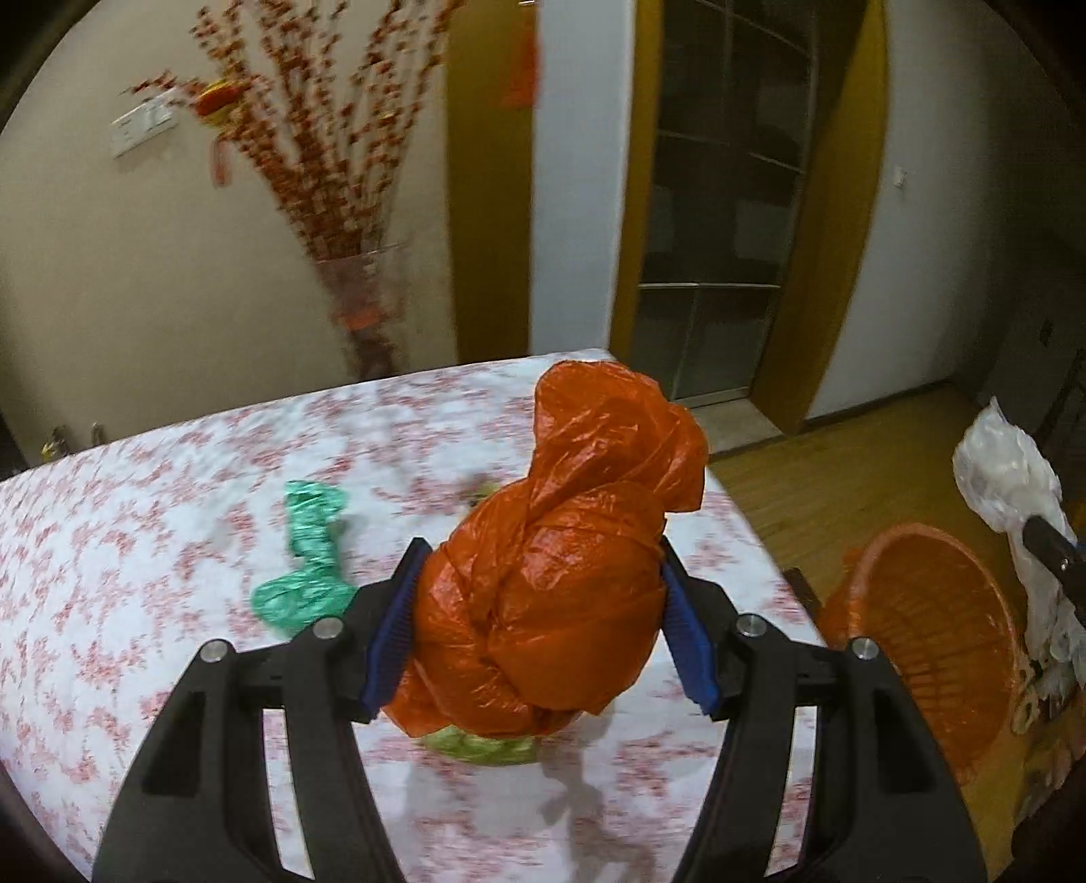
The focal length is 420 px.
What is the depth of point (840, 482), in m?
1.359
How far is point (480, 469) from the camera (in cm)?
33.3
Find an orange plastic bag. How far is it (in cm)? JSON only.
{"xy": [541, 602], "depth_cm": 8.5}
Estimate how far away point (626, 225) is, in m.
0.775
